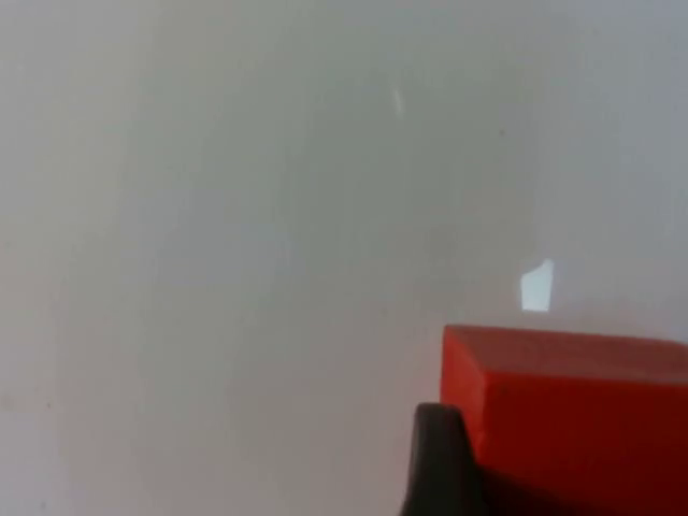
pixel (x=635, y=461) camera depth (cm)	9.5
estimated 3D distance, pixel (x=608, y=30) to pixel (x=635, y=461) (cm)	9.3
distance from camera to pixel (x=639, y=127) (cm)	14.1
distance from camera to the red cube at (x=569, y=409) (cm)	9.5
